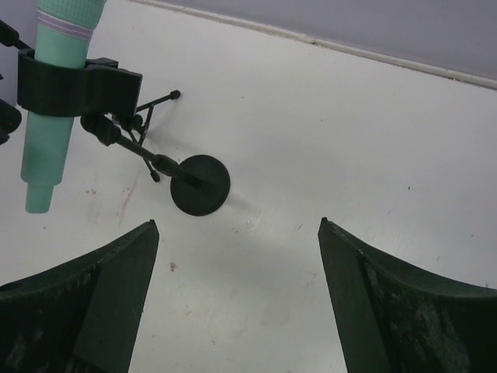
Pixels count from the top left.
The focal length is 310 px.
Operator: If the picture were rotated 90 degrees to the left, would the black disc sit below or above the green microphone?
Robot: above
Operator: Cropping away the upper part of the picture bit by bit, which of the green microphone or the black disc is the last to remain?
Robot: the black disc
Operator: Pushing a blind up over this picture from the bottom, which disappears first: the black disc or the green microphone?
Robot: the black disc
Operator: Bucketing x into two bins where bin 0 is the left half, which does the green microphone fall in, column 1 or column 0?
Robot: column 0
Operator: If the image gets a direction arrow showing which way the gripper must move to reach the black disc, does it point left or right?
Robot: left
